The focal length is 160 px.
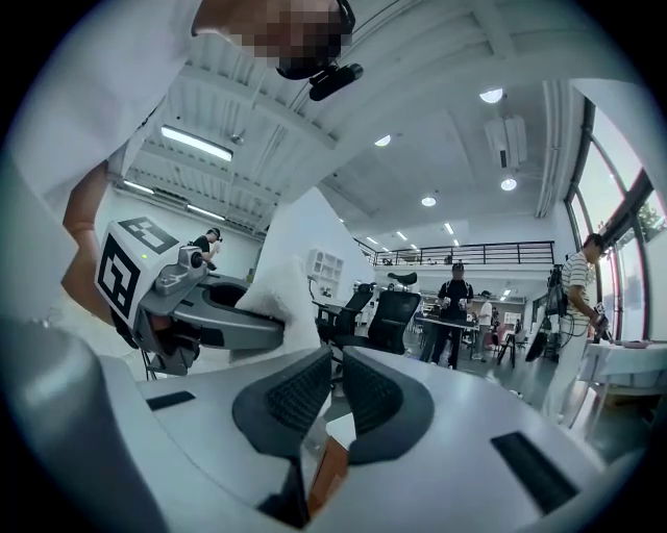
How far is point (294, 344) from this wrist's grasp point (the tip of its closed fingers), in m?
0.026

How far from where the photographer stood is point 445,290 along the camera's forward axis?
2.265 m

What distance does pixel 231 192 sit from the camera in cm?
354.7

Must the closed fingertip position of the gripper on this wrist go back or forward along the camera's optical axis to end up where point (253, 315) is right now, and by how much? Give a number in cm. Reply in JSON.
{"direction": "forward", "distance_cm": 2.3}

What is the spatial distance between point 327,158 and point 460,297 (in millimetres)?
2875

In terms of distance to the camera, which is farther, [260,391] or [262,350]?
[262,350]

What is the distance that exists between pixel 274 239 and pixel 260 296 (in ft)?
10.789

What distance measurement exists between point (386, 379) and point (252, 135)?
297.9 centimetres

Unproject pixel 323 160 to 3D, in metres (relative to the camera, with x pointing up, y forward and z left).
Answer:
(1.569, 2.070, 0.219)

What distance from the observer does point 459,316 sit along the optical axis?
195.2 cm

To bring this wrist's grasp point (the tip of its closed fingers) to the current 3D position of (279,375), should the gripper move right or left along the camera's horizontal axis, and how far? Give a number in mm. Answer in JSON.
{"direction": "left", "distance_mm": 21}

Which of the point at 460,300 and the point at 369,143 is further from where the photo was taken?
the point at 460,300

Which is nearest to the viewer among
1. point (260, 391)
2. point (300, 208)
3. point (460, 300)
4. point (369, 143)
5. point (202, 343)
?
point (260, 391)

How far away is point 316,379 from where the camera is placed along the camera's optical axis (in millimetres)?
83

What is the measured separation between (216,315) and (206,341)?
24mm

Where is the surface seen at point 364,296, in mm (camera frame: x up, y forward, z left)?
(-424, 2159, -365)

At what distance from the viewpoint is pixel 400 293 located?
69.30 inches

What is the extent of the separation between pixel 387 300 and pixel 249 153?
10.615 feet

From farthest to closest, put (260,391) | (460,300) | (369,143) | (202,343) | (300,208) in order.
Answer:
(300,208)
(460,300)
(369,143)
(202,343)
(260,391)

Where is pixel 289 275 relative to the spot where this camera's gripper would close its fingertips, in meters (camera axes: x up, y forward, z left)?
(0.046, 0.014, 0.032)

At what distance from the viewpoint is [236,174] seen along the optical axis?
2.782m

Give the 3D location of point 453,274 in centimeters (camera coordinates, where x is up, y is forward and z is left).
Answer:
(-13.6, 224.4, -190.5)

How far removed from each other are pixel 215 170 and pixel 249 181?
799 millimetres

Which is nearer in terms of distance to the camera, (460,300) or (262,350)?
(262,350)

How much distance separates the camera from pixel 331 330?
176.5cm

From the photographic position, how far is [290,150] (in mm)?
2093

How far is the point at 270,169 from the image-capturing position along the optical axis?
258.3 cm
